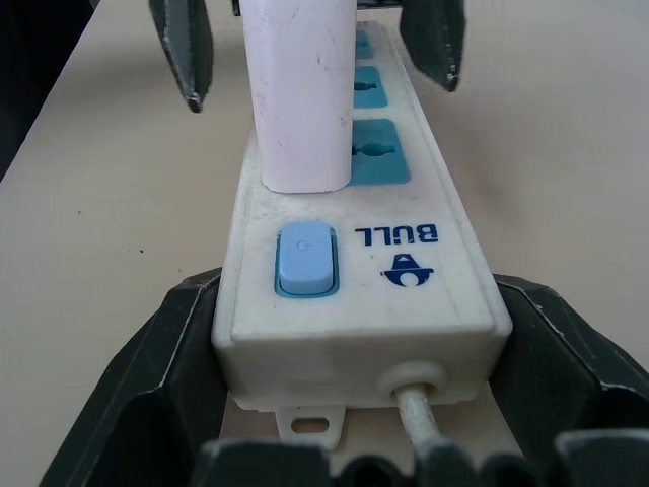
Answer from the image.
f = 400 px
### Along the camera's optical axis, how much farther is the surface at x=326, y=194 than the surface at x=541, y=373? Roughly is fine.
3 centimetres

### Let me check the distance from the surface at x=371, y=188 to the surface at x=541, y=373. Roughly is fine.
5 centimetres

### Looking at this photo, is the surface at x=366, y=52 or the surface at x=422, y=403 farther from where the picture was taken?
The surface at x=366, y=52

